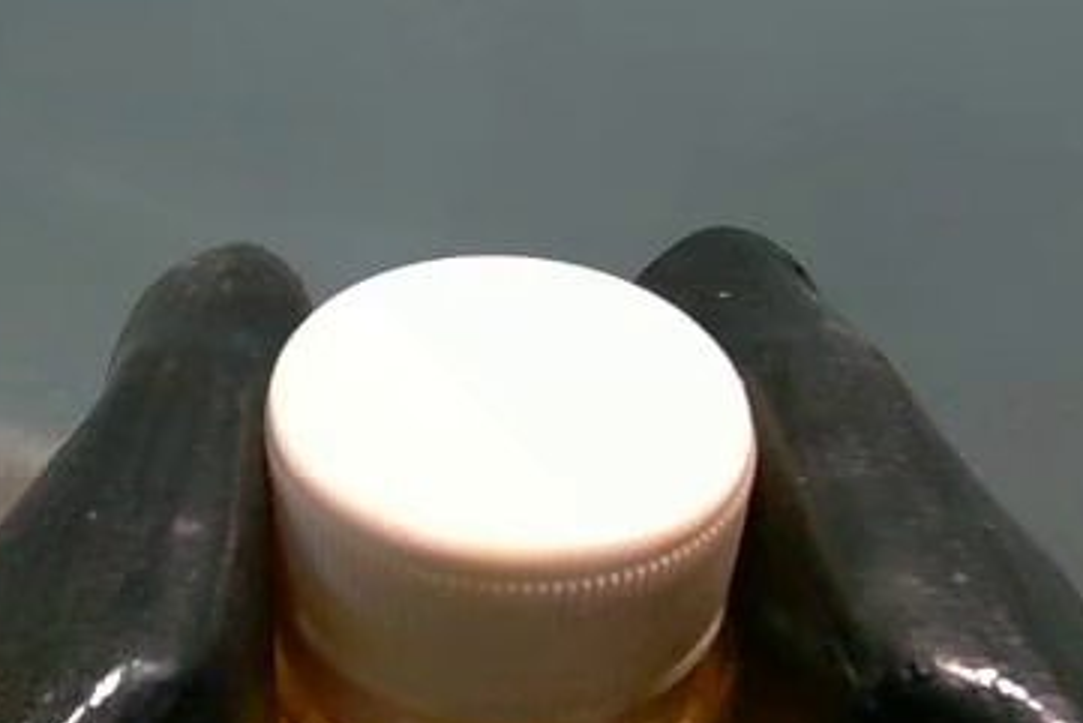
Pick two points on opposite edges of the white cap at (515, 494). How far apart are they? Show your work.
Physical size: about 2.6 cm
Endpoints: (277, 514), (752, 475)
Apparent size = sqrt((752 - 277)^2 + (514 - 475)^2) = 477 px
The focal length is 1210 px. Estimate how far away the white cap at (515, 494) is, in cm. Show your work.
Distance from the camera = focal length * physical size / apparent size = 1210 * 2.6 / 477 = 6.6 cm
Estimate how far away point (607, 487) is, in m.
0.063
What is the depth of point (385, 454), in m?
0.065
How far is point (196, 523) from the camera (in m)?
0.061
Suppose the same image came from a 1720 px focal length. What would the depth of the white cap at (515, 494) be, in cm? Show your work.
Distance from the camera = focal length * physical size / apparent size = 1720 * 2.6 / 477 = 9.4 cm
